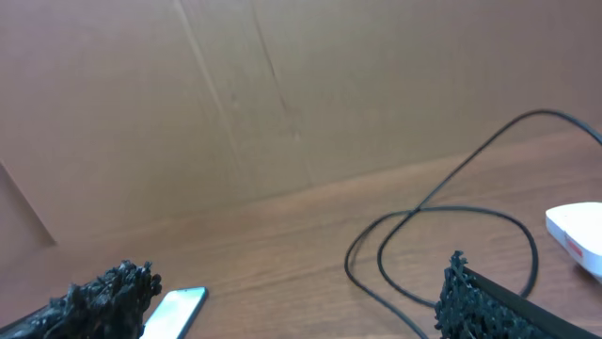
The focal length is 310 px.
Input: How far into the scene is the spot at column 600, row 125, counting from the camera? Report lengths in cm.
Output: approximately 50.8 cm
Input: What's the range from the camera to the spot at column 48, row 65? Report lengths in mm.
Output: approximately 691 mm
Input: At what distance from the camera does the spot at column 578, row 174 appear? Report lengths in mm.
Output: approximately 413 mm
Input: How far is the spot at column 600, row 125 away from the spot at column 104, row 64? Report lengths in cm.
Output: approximately 95.6 cm
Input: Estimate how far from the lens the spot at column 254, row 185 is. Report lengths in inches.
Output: approximately 27.7 in
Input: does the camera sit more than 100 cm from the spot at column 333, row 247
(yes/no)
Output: no
